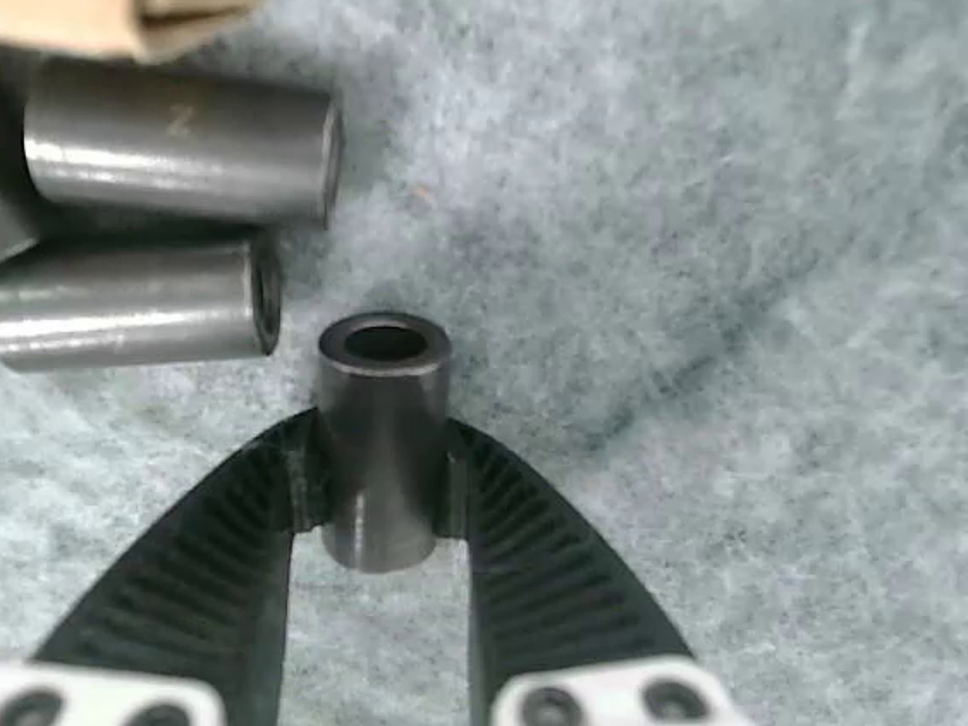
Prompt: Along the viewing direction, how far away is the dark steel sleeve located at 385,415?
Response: 3.9 inches

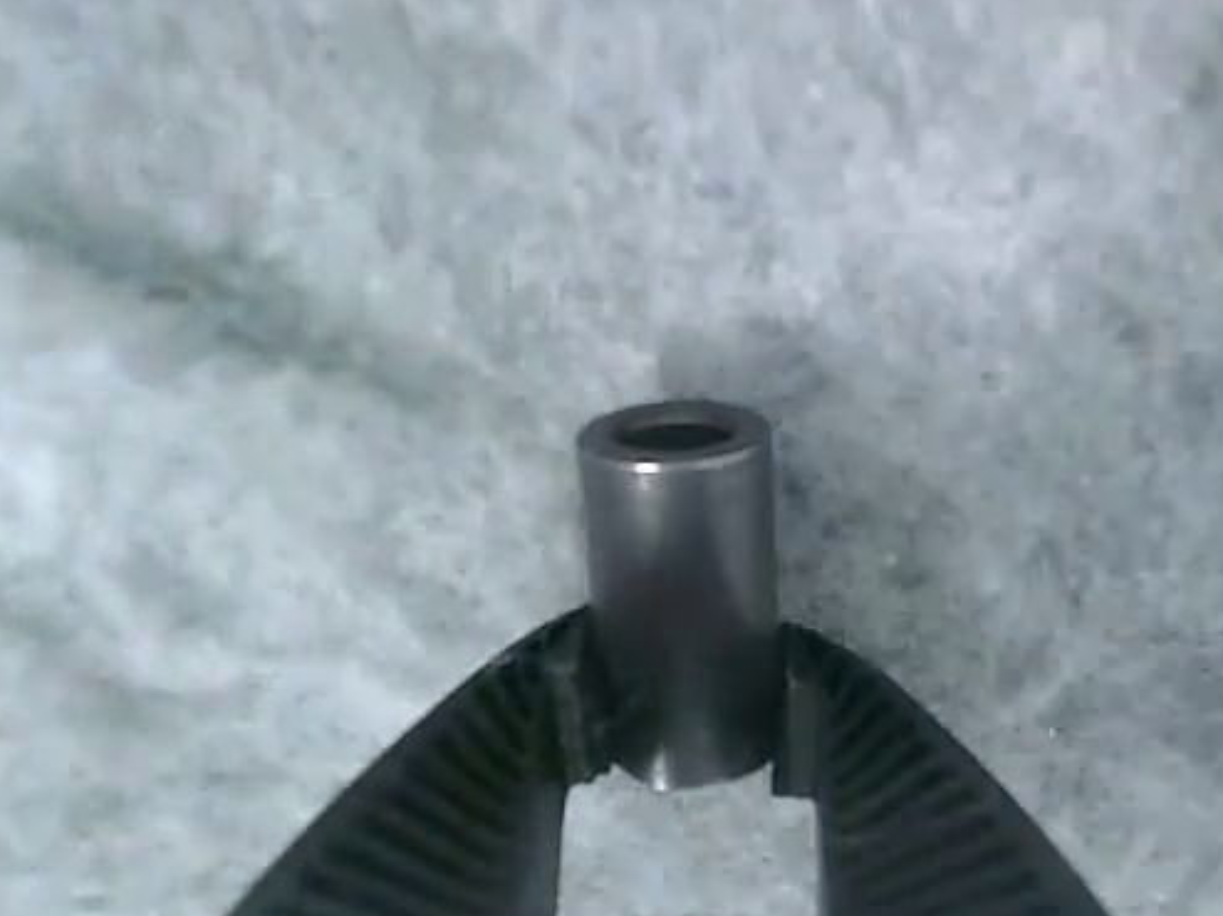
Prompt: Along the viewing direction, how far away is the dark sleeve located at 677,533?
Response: 4.0 inches

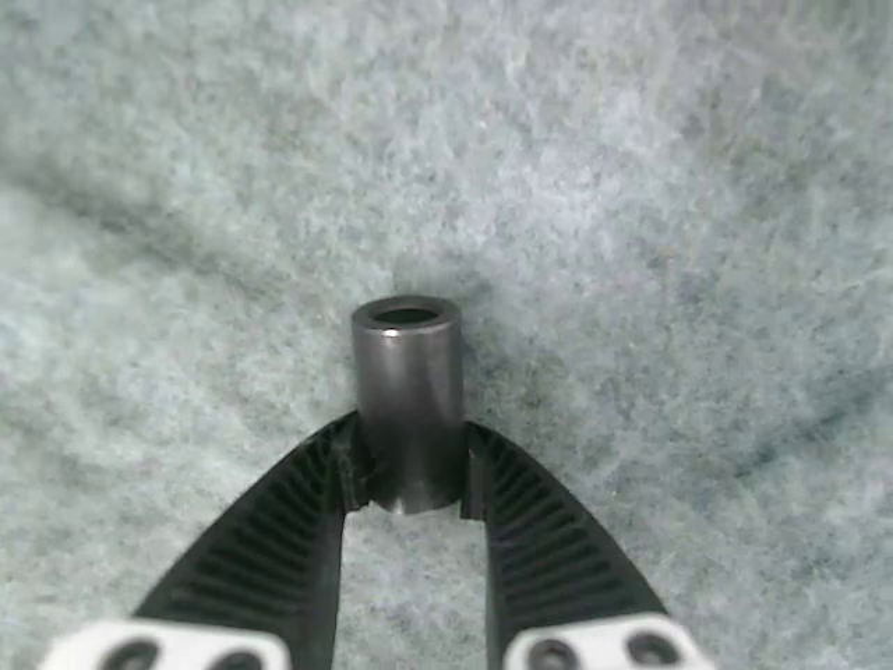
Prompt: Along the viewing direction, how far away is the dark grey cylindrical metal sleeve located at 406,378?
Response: 4.0 inches

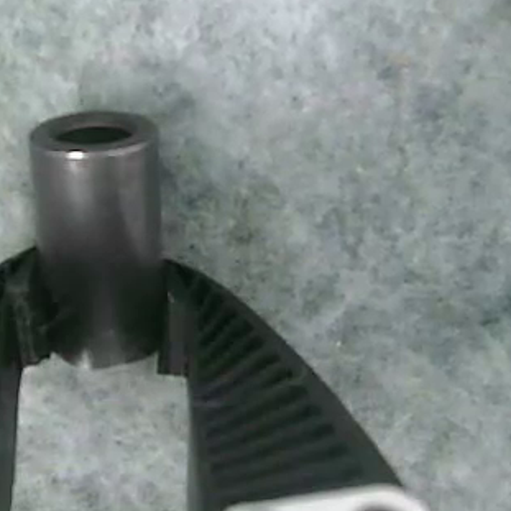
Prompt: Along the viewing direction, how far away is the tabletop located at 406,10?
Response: 4.5 inches

